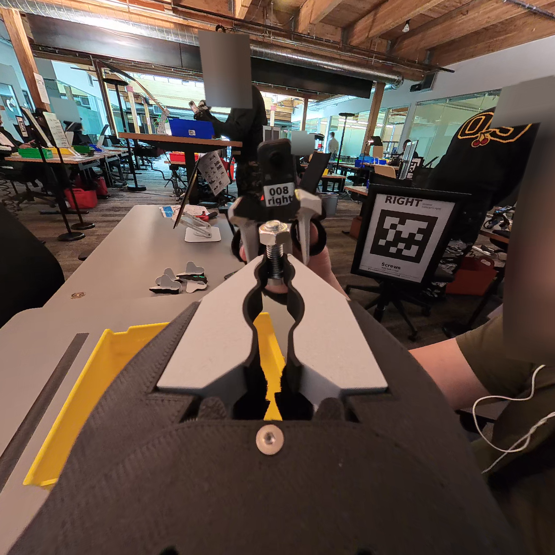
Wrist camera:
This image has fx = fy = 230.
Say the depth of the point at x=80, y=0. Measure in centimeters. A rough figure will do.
360 cm
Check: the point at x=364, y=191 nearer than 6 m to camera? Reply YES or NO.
YES
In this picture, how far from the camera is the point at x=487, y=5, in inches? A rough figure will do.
148 in
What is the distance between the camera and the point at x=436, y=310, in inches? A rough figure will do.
78 in
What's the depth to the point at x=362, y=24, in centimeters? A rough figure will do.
460 cm
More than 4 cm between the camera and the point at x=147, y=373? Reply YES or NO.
YES
